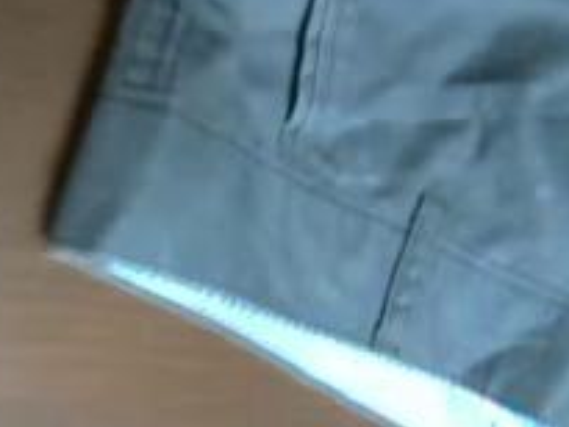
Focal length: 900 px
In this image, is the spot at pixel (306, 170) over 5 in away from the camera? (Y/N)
Y
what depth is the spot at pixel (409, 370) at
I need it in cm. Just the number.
27
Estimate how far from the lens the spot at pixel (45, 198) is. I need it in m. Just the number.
0.19
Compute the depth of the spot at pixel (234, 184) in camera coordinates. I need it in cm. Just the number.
22
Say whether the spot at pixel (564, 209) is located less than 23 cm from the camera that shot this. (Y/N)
N
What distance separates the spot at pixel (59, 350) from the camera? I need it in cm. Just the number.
20
